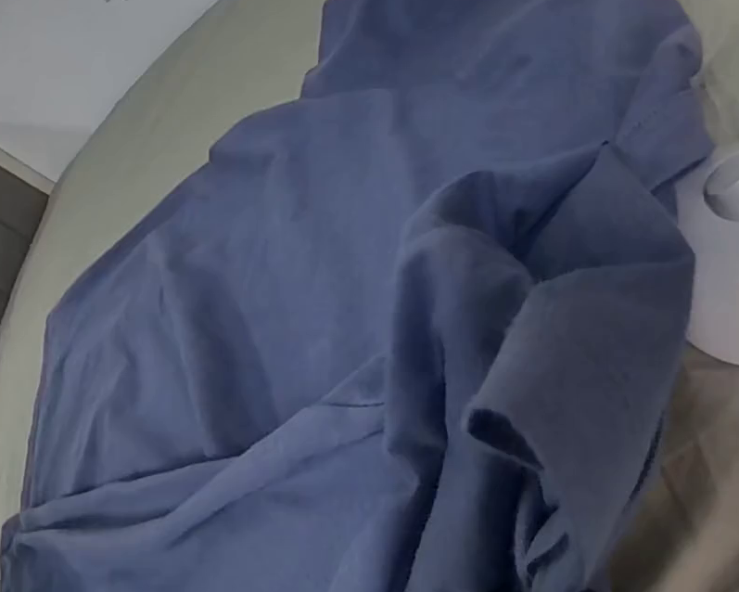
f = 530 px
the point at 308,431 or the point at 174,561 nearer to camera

the point at 308,431

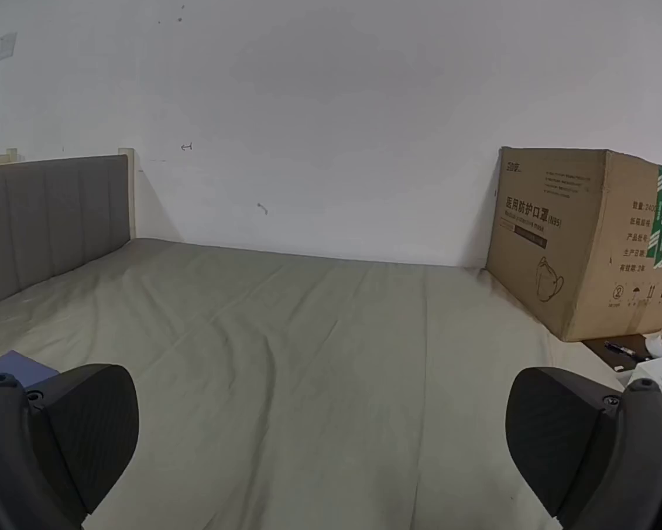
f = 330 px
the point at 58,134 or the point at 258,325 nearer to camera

the point at 258,325

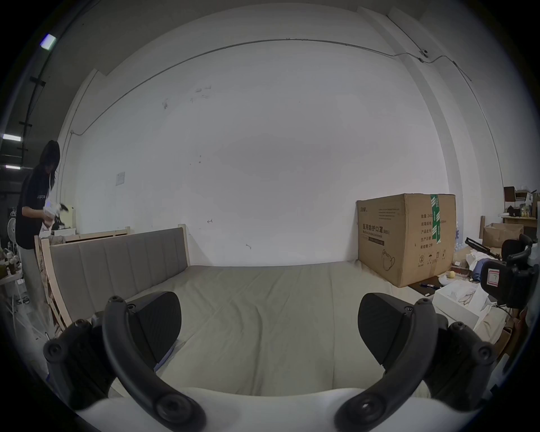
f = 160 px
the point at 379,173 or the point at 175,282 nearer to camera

the point at 175,282

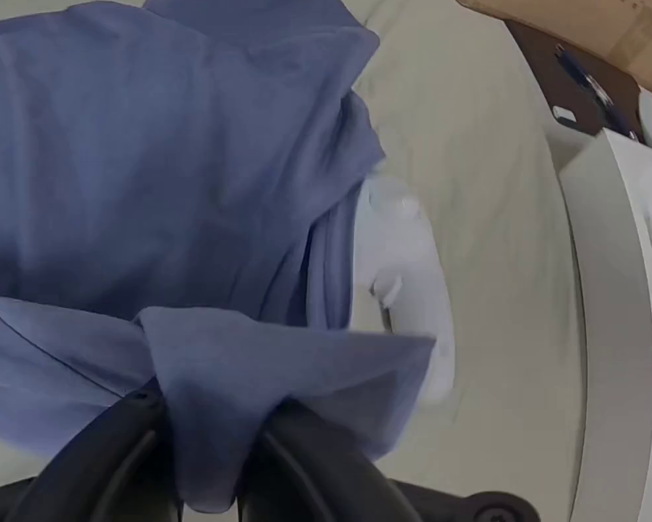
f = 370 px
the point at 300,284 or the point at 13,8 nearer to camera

the point at 300,284

